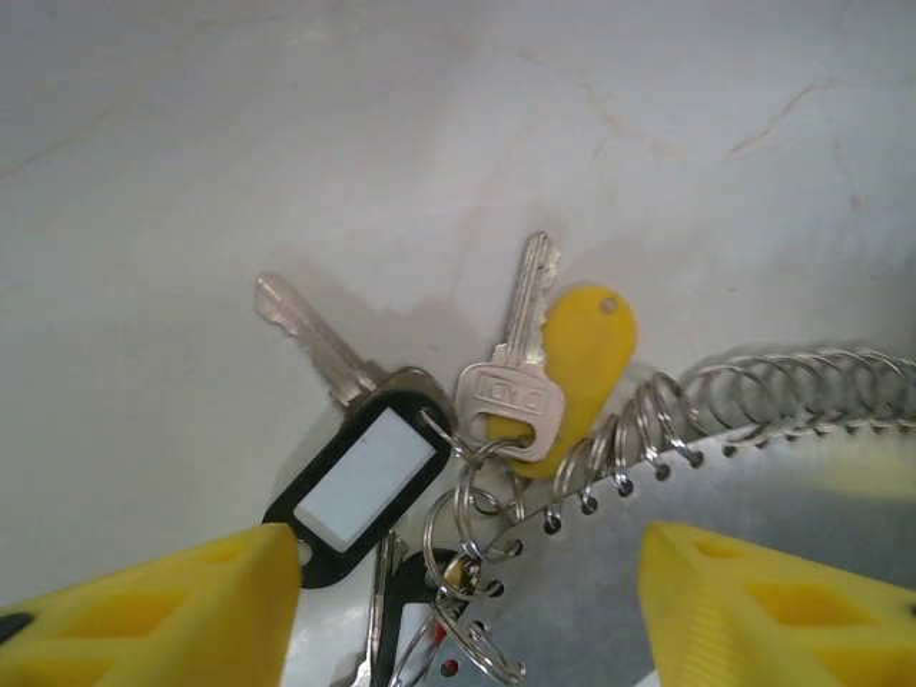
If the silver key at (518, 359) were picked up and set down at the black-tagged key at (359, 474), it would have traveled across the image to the left.
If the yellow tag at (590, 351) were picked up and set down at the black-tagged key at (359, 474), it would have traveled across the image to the left.
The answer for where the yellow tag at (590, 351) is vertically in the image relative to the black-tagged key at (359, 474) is up.
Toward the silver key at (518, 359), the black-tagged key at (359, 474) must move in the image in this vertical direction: up.
